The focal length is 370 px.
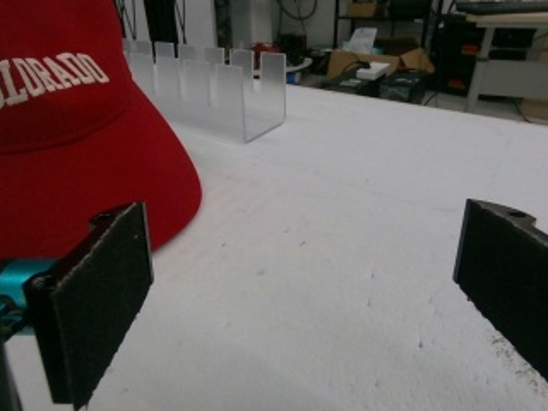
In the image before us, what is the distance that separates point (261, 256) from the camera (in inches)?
7.99

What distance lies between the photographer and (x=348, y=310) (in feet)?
0.56

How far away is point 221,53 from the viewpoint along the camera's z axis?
1.252 feet

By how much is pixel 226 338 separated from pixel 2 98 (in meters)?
0.15

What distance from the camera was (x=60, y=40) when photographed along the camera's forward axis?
7.77 inches

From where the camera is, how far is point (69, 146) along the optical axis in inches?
7.62

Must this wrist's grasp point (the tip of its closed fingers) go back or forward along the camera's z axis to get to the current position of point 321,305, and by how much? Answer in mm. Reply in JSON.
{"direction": "forward", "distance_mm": 60}

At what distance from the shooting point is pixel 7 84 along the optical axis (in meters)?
0.17

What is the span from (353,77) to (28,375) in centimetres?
173.9

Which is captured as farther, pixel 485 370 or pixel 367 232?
pixel 367 232

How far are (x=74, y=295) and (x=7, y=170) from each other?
5.82 inches

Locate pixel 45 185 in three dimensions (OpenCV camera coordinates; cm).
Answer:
(-11.3, -1.0, 18.0)

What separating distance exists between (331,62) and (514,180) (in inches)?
101.24

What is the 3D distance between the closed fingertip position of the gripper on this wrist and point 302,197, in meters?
0.14

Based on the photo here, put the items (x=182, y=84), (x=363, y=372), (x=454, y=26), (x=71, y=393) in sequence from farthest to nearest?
(x=454, y=26), (x=182, y=84), (x=363, y=372), (x=71, y=393)

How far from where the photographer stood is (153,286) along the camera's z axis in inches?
7.26

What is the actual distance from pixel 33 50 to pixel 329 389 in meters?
0.21

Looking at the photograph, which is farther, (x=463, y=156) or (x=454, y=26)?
(x=454, y=26)

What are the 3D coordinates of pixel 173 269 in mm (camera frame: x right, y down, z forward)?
(-53, 34, 195)

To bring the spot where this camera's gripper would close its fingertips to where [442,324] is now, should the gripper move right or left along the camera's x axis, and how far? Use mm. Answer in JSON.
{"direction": "right", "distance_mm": 67}

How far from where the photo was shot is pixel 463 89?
2.53m

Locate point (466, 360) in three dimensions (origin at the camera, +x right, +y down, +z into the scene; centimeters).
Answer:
(7.6, 6.1, 14.8)

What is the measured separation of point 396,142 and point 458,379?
8.90 inches

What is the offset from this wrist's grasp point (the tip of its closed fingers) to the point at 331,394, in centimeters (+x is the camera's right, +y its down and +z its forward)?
(1.5, 6.3, 2.4)

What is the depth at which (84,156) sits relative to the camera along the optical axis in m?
0.20

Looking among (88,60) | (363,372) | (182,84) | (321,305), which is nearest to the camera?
(363,372)

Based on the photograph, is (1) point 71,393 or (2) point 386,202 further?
(2) point 386,202
